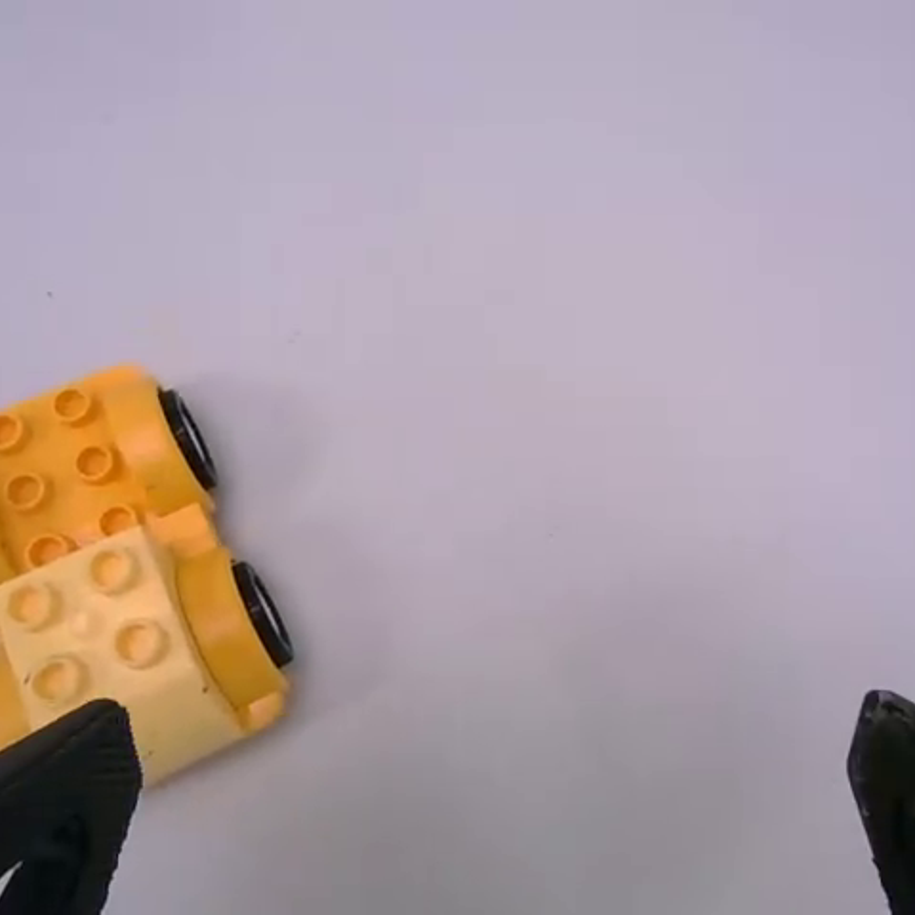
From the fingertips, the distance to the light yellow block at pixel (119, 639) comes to 0.088 m.
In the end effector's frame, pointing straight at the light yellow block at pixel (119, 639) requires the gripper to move down.
